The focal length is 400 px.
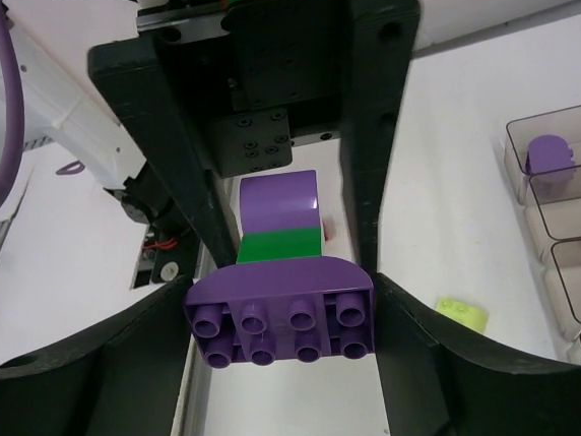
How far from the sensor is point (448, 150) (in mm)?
525

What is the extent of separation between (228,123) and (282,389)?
35.3 centimetres

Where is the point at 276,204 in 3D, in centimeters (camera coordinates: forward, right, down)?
(16.1, -0.5, -0.5)

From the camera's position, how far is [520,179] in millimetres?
421

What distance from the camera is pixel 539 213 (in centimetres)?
38.7

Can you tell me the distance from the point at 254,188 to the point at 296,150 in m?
0.472

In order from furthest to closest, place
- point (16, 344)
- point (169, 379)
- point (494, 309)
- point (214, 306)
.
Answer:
point (16, 344) → point (494, 309) → point (214, 306) → point (169, 379)

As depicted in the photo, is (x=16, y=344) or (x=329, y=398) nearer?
(x=329, y=398)

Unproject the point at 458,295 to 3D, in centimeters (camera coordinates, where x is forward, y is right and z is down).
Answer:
(42.3, 18.0, 8.3)

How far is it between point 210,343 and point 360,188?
81 mm

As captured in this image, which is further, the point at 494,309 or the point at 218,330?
the point at 494,309

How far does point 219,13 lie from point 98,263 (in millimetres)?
624

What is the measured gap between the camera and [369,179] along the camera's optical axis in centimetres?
15.9

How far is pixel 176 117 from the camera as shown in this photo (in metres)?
0.137

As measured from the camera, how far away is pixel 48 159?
91.4 cm

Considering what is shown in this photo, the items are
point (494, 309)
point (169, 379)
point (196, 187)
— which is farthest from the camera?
point (494, 309)

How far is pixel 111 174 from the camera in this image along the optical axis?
480 millimetres

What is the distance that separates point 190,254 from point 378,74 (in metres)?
0.498

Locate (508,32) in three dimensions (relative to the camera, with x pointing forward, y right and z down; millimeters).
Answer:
(611, 333, -284)

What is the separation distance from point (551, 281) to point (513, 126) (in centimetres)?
17.3

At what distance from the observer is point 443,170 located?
0.512m

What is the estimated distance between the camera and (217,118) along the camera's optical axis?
171mm

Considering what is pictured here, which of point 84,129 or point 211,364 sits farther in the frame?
point 84,129
